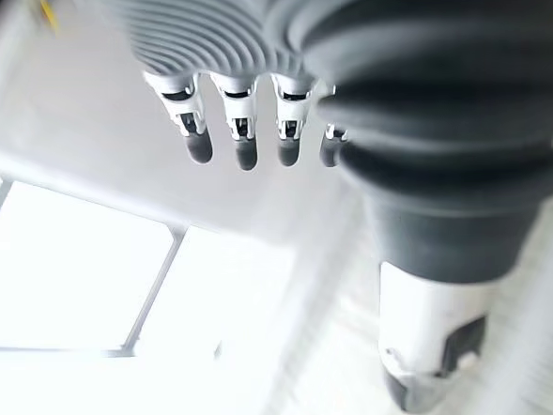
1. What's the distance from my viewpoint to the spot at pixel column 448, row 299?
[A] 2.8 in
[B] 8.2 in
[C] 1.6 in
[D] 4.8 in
A
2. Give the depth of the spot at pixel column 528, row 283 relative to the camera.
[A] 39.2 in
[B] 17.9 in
A
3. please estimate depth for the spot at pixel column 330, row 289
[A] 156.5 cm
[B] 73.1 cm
A
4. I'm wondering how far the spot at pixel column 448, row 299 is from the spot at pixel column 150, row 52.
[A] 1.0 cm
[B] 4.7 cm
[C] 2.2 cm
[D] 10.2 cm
D
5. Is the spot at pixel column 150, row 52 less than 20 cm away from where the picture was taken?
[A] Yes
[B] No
A
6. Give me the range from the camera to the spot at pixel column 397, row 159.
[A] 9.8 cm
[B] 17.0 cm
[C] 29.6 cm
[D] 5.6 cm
D
